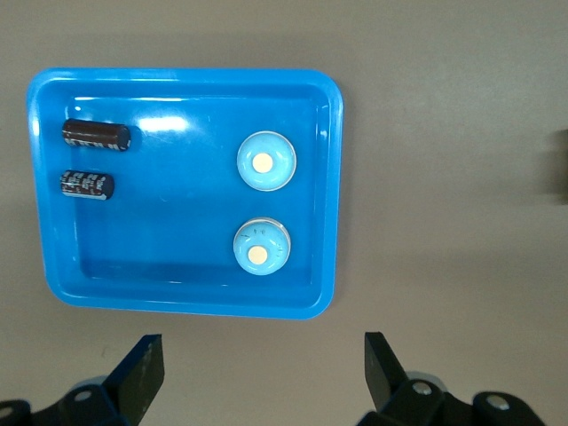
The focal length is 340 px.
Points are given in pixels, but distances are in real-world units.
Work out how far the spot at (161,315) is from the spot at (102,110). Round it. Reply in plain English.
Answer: About 0.25 metres.
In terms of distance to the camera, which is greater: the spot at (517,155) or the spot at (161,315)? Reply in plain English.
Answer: The spot at (161,315), I'd say.
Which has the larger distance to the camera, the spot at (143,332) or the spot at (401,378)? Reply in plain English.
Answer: The farther one is the spot at (143,332).
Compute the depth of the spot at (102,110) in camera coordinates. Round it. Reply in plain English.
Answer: 0.39 metres.
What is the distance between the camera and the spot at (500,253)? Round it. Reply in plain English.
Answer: Around 0.38 metres.
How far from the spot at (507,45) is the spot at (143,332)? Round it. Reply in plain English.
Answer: Straight line: 0.53 metres.
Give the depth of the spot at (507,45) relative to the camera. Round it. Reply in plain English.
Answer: I'd estimate 0.35 metres.
